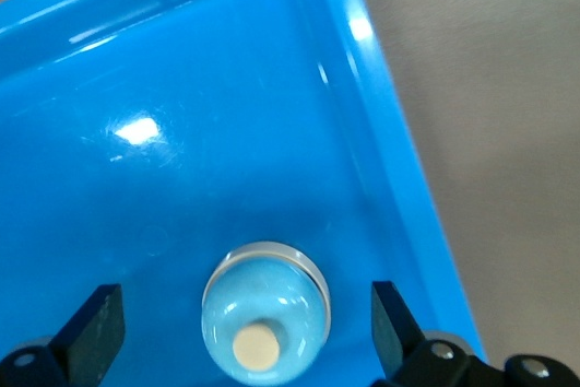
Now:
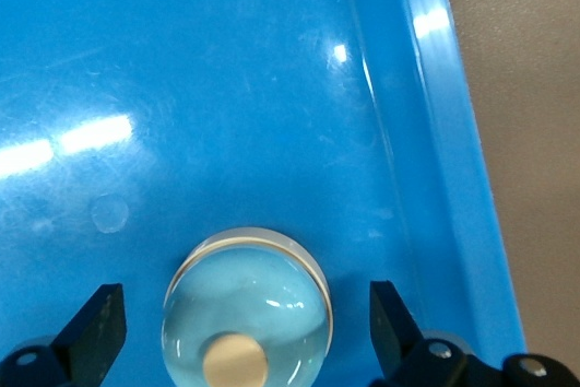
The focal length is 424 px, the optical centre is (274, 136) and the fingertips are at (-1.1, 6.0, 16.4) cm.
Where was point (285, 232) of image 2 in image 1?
[290, 243]
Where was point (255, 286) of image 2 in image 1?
[267, 288]
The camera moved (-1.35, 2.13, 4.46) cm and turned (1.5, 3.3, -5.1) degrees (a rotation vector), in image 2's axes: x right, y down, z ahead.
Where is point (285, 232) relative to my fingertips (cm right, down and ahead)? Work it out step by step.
Same point in image 1: (290, 243)
Lens distortion: small
Without the rotation = (290, 243) rotated by (-1.5, -3.3, 5.1) degrees = (255, 255)
Parallax in x = 255 - 285 = -30 px
Pixels from centre = 255 - 274 = -19 px
Depth = (focal length · move right - pixels from centre · move ahead) / parallax = (424 · (-1.35) - (-19) · 4.46) / (-30) = (-572.4 - (-84.74)) / (-30) = -487.66 / (-30) = 16.3 cm
Right of the camera = (x - centre x) · depth / focal length = (285 - 274) · 16.3 / 424 = 0.4 cm
Down from the camera = (y - centre y) · depth / focal length = (232 - 136) · 16.3 / 424 = 3.7 cm
From the fingertips = (right, down, depth) - fingertips = (0.4, 3.7, 16.3) - (-1.1, 6.0, 16.4) = (1.5, -2.3, -0.1) cm
Between the fingers? no
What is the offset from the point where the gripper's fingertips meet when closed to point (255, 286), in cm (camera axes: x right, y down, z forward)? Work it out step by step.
Same point in image 1: (267, 288)
Lens distortion: small
Without the rotation = (267, 288) rotated by (-1.5, -3.3, 5.1) degrees = (228, 299)
Parallax in x = 228 - 255 = -27 px
Pixels from centre = 228 - 274 = -46 px
Depth = (focal length · move right - pixels from centre · move ahead) / parallax = (424 · (-1.35) - (-46) · 4.46) / (-27) = (-572.4 - (-205.16)) / (-27) = -367.24 / (-27) = 13.6 cm
Right of the camera = (x - centre x) · depth / focal length = (255 - 274) · 13.6 / 424 = -0.6 cm
Down from the camera = (y - centre y) · depth / focal length = (286 - 136) · 13.6 / 424 = 4.8 cm
From the fingertips = (right, down, depth) - fingertips = (-0.6, 4.8, 13.6) - (-1.1, 6.0, 16.4) = (0.5, -1.2, -2.8) cm
Between the fingers? maybe
